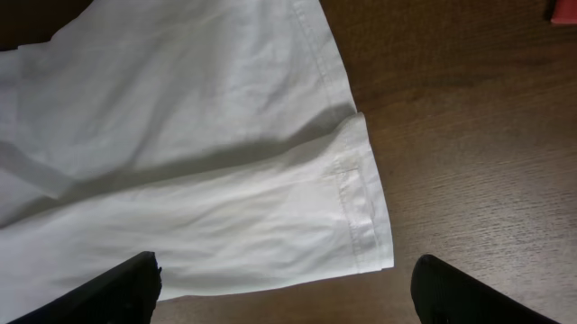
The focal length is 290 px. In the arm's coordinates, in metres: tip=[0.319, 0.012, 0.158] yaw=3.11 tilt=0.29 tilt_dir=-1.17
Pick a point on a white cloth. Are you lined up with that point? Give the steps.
White cloth: pixel (181, 157)
Going straight down, the gripper lands at: (310, 170)
Error right in the image: about -0.120 m
Error up in the image: about 0.008 m
Image right, in the arm's axes = (cos(yaw), sin(yaw)) = (cos(3.11), sin(3.11)) = (-1.000, 0.032)
Image up, in the arm's axes = (-sin(yaw), cos(yaw)) = (-0.032, -1.000)
Move = error right * image right + error up * image up = -0.120 * (-1.000, 0.032) + 0.008 * (-0.032, -1.000) = (0.120, -0.012) m
Target = tip + move = (0.319, 0.012) + (0.120, -0.012) = (0.439, 0.000) m
Distance to move = sqrt(0.120^2 + (-0.012)^2) = 0.121 m
Lined up (within 0.02 m)? 0.121 >= 0.02, so no
